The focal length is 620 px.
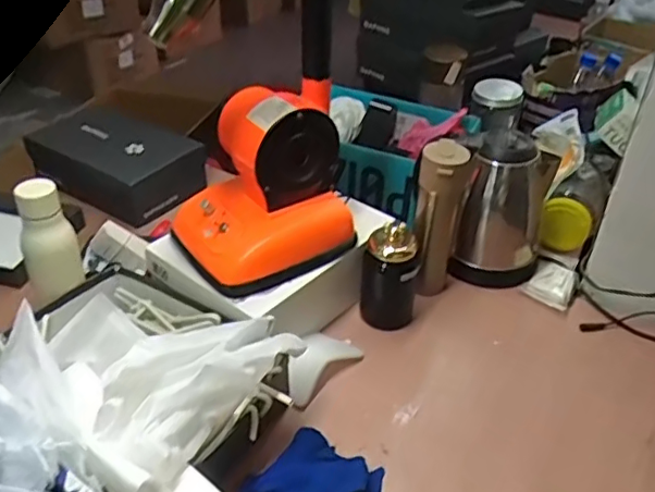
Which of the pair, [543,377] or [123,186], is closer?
[543,377]

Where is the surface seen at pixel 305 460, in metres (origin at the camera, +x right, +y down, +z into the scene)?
(-0.024, 0.235, 0.676)

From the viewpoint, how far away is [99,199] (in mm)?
1103

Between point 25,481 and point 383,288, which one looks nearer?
point 25,481

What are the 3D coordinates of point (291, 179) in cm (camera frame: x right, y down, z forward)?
(-4.7, -8.5, 78.8)

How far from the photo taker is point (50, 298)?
80.8cm

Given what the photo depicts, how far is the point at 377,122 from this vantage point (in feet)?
3.792

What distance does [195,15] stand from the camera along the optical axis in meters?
0.617

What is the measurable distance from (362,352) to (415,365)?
73mm

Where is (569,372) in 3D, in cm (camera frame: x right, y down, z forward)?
(32.7, 17.1, 83.3)

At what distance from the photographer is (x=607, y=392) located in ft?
2.638

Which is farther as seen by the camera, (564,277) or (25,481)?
(564,277)

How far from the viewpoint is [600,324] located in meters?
0.892

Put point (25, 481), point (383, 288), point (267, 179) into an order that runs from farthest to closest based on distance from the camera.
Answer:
point (383, 288)
point (267, 179)
point (25, 481)

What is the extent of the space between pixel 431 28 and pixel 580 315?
0.637 metres

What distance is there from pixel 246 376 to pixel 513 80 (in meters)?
0.824

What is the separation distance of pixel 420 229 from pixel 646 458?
40.5 centimetres

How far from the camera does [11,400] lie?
539mm

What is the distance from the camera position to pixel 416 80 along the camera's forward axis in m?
1.182

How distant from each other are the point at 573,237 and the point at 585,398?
0.987 feet

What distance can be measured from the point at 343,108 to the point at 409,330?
46.5 cm

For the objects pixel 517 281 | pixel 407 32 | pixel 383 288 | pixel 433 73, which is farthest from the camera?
pixel 407 32

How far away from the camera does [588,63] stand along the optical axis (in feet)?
3.818
